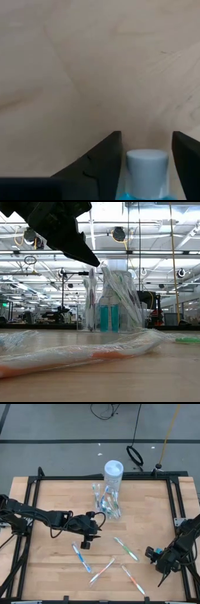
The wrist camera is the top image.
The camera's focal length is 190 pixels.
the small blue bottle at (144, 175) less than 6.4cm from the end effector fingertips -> Yep.
